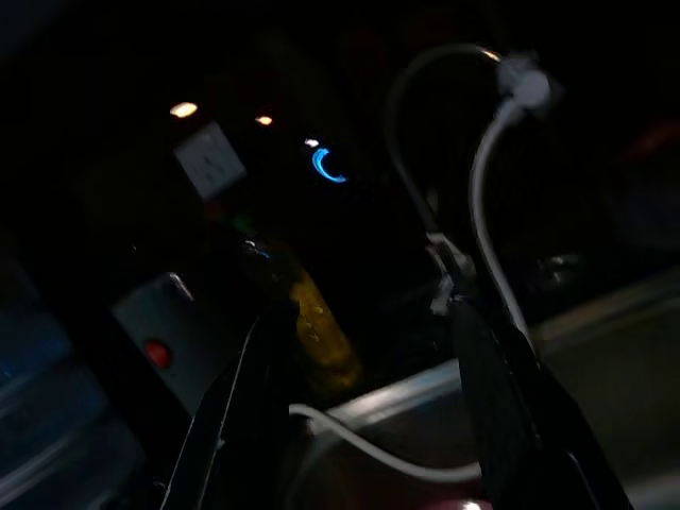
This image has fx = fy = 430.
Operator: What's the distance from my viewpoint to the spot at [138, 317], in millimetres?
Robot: ~537 mm
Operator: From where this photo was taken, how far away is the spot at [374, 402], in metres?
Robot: ~0.51 m
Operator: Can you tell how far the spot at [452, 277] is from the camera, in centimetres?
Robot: ~47 cm
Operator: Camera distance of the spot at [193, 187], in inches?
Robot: ~25 in
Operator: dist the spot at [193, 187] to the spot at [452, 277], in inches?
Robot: ~15 in
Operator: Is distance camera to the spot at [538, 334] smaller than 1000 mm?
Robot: Yes
